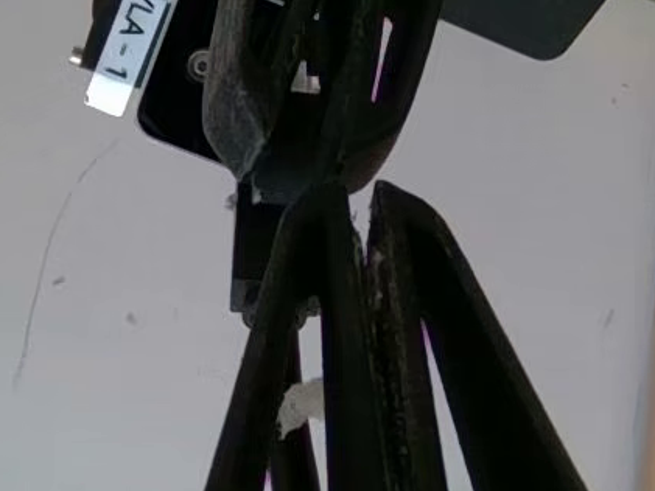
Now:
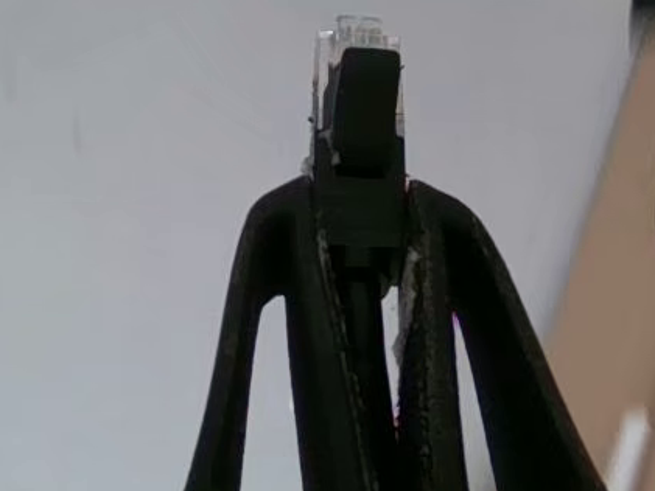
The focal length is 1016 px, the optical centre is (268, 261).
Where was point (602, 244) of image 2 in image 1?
out of view
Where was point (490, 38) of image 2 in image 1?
[520, 130]
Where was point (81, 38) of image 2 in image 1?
[117, 222]
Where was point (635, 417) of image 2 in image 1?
out of view
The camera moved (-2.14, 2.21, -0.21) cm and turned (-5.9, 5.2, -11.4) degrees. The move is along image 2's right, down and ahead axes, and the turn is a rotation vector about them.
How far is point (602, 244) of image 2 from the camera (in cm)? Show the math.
In image 1: out of view, so can't triangulate
Depth by eye ≈ 65.9 cm
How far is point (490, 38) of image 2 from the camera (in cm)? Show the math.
In image 1: (520, 130)
Lens distortion: small
With the camera's turn undone = (520, 130) rotated by (5.9, -5.2, 11.4) degrees = (459, 70)
Parallax in y = 70 - 38 = 32 px
Pixels from centre = 70 - 261 = -191 px
Depth = (focal length × move down - pixels from centre × move ahead) / parallax = (1016 × 2.21 - (-191) × (-0.21)) / 32 = (2245.36 - 40.11) / 32 = 2205.25 / 32 = 68.9 cm
